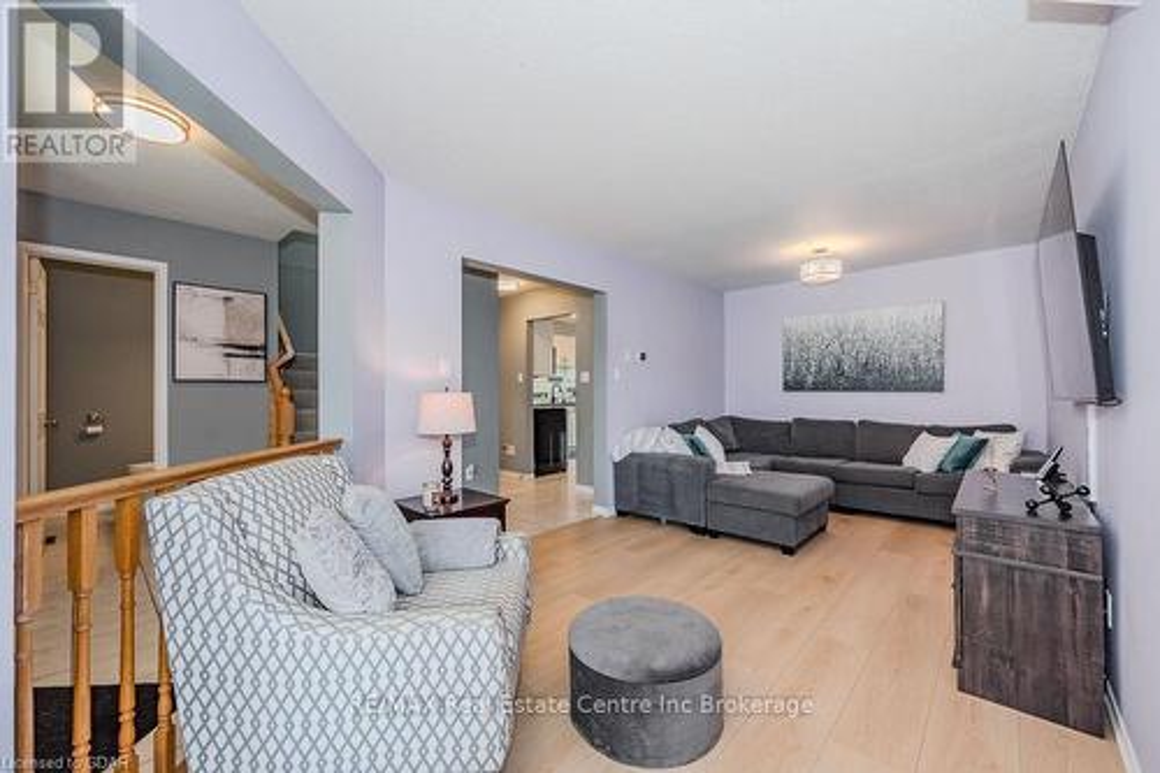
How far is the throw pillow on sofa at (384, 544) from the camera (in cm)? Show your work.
Opposite edges: (348, 485), (422, 588)
Actual size: about 43.7 cm
Size in the image = sqrt((422 - 348)^2 + (588 - 485)^2) = 127 px
Focal length: about 500 px
Depth = focal length * actual size / size in the image = 500 * 43.7 / 127 = 172.0 cm
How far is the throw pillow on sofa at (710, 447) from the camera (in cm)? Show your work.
Opposite edges: (697, 425), (725, 462)
Actual size: about 41.7 cm
Size in the image = sqrt((725 - 697)^2 + (462 - 425)^2) = 46 px
Depth = focal length * actual size / size in the image = 500 * 41.7 / 46 = 453.3 cm
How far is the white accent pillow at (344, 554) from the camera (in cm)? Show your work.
Opposite edges: (311, 510), (388, 612)
Actual size: about 36.8 cm
Size in the image = sqrt((388 - 311)^2 + (612 - 510)^2) = 128 px
Depth = focal length * actual size / size in the image = 500 * 36.8 / 128 = 143.8 cm
